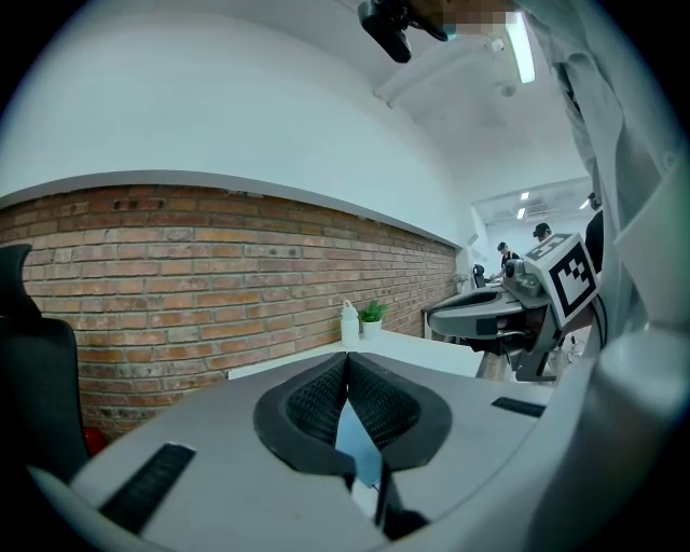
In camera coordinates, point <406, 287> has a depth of one hundred thirty centimetres.
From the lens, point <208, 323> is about forty-eight centimetres away.
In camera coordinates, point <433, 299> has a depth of one hundred sixty-six centimetres.
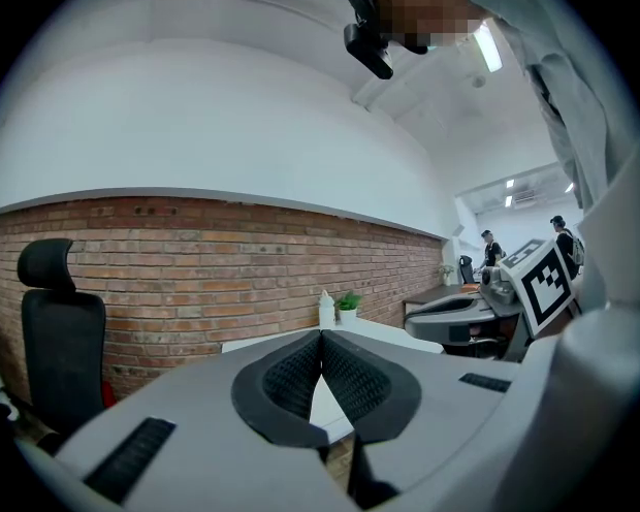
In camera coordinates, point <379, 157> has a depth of one hundred thirty-one centimetres.
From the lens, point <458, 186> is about two hundred five centimetres away.
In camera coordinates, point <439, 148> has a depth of two hundred twenty-eight centimetres.
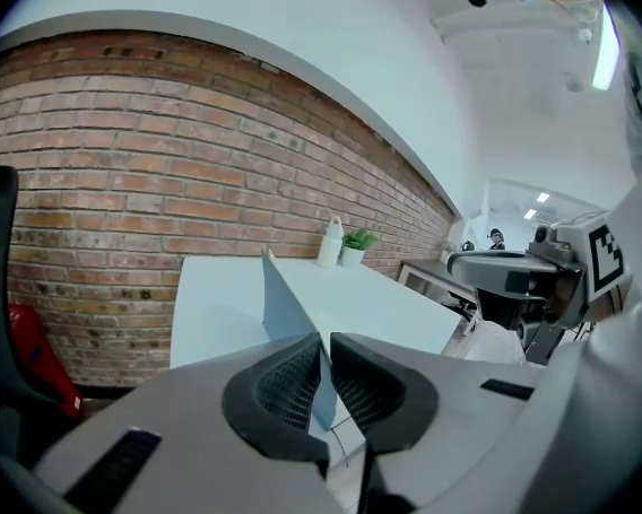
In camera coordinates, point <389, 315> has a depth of forty-seven centimetres.
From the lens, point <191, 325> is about twenty-six centimetres away.
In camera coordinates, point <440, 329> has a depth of forty-four centimetres.
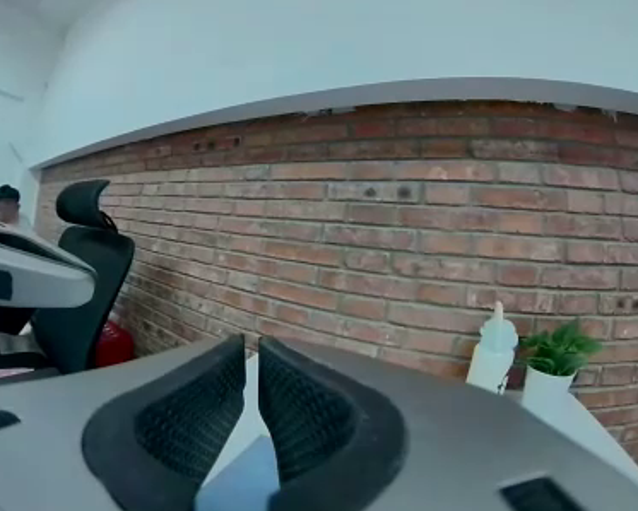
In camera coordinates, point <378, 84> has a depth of fifty-five centimetres.
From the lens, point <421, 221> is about sixty-six centimetres away.
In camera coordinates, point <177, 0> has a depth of seventy-six centimetres.
